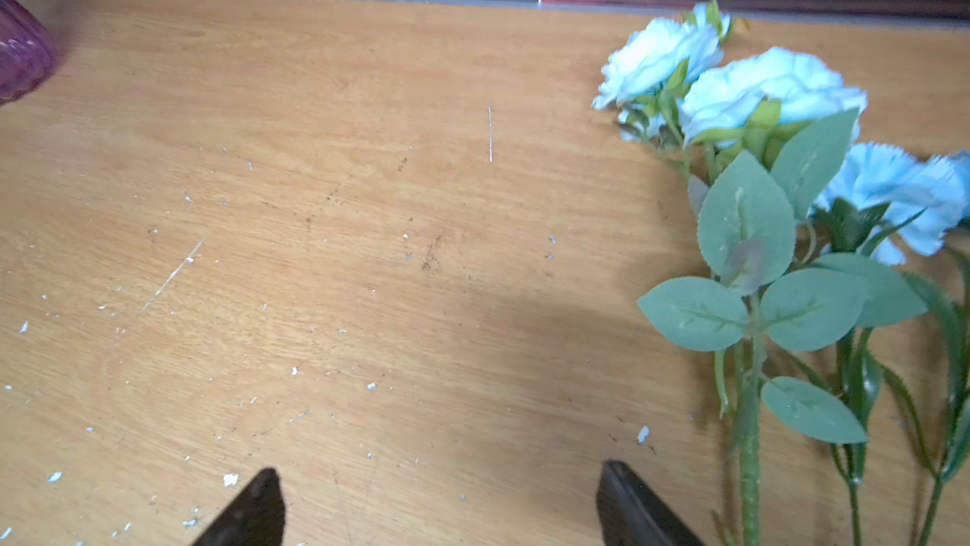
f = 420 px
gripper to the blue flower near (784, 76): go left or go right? Right
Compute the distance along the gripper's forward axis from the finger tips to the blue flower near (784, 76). 0.172 m
